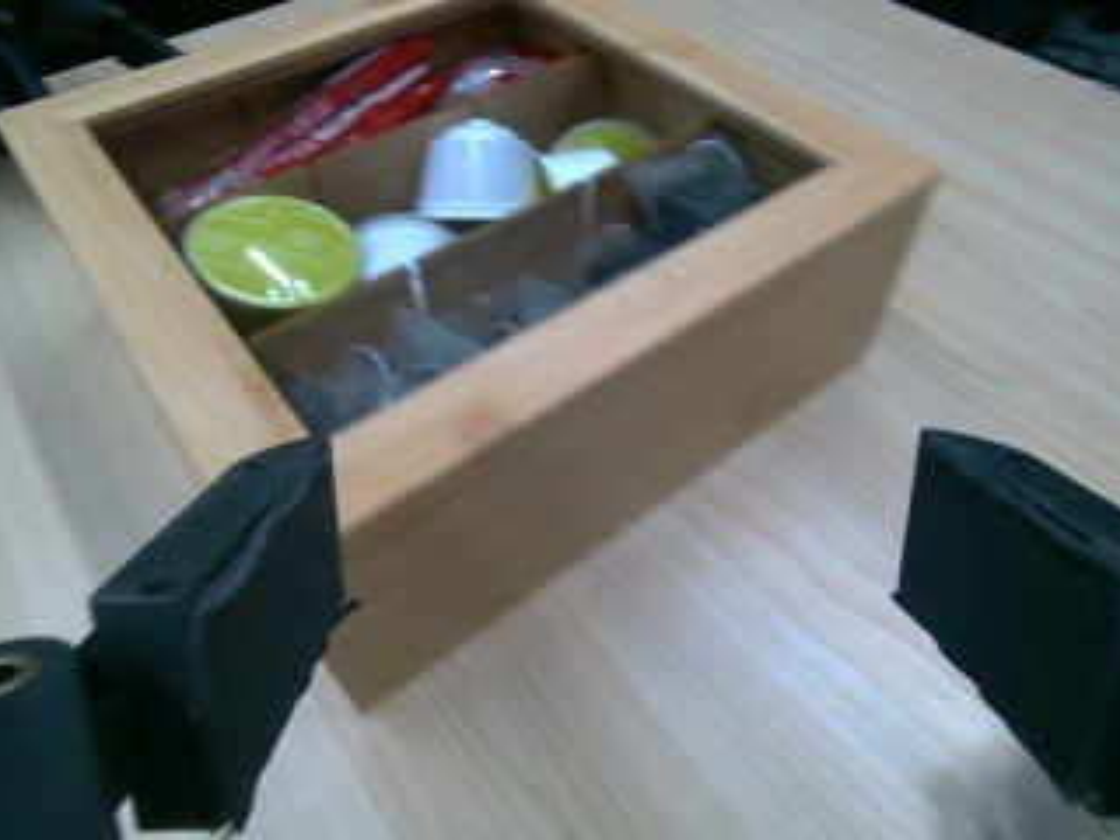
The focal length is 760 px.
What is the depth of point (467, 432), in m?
0.18
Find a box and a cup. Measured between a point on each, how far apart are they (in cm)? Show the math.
Box: pixel (502, 470), depth ≈ 18.7 cm
Cup: pixel (481, 180), depth ≈ 27.0 cm
Offset across the image ≈ 9.9 cm
Depth offset = 27.0 - 18.7 = 8.3 cm
Total distance = √(offset across the image² + depth offset²) = √(9.9² + 8.3²) = 12.9 cm
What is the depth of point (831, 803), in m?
0.20
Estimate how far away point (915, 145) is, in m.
0.40
